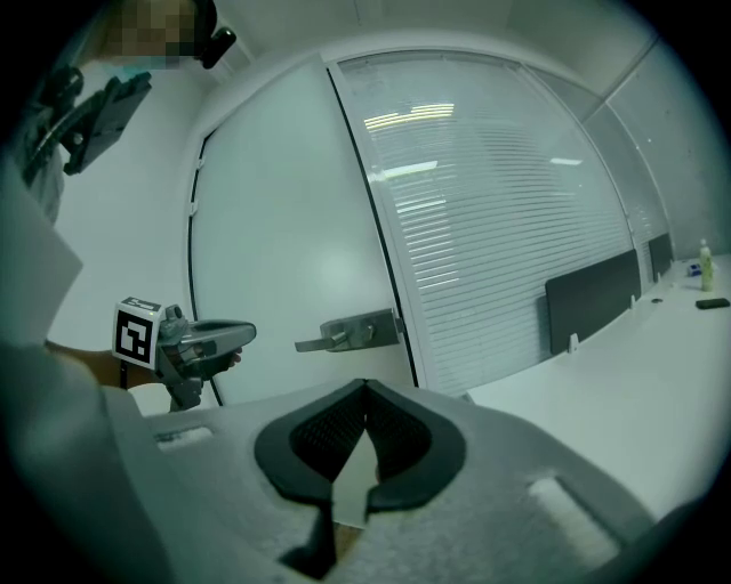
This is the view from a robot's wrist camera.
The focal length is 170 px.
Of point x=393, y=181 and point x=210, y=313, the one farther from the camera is point x=210, y=313.
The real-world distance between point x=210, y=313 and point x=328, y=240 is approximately 59.3 cm.
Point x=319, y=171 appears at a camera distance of 48.5 cm.
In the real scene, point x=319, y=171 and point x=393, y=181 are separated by 24.8 cm, point to point.
